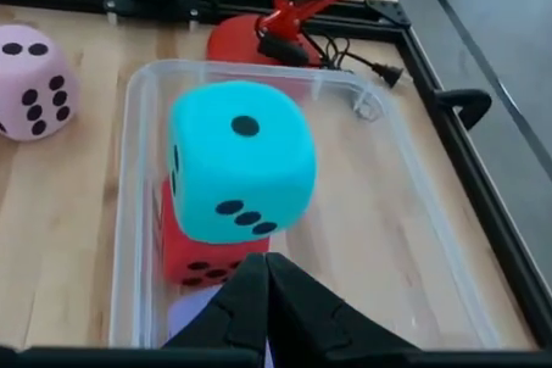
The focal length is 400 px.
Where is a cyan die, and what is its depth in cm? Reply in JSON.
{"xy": [241, 151], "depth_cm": 22.2}
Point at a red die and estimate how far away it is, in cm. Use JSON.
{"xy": [200, 265], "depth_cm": 28.7}
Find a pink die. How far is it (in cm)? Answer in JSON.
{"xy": [11, 62], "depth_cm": 34.4}
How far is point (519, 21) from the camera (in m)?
2.484
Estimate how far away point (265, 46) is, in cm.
46.5
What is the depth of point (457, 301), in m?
0.378
